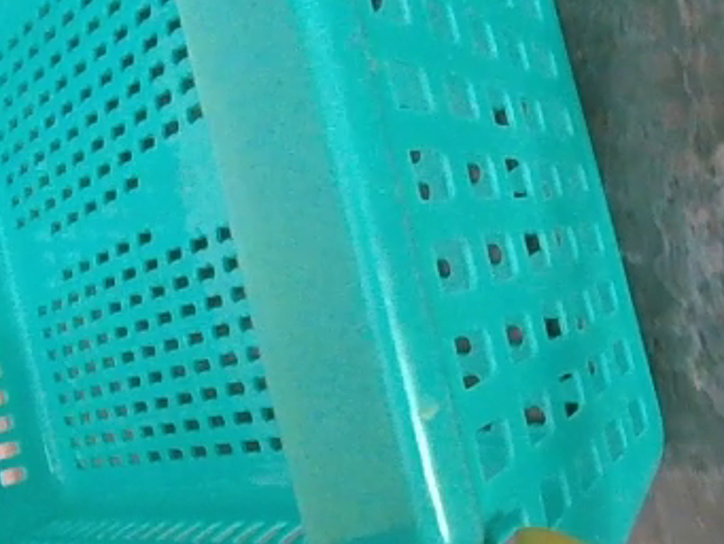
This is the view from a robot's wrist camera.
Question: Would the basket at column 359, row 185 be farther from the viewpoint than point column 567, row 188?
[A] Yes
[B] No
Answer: [B] No

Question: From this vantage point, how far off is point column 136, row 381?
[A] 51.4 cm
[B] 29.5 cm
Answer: [B] 29.5 cm

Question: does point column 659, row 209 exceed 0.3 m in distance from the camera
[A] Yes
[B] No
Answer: [B] No

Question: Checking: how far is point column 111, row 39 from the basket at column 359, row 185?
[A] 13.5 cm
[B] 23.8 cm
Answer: [B] 23.8 cm

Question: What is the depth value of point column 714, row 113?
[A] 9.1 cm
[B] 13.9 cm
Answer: [B] 13.9 cm

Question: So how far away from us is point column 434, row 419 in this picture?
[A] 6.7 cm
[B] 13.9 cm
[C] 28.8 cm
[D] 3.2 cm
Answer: [A] 6.7 cm

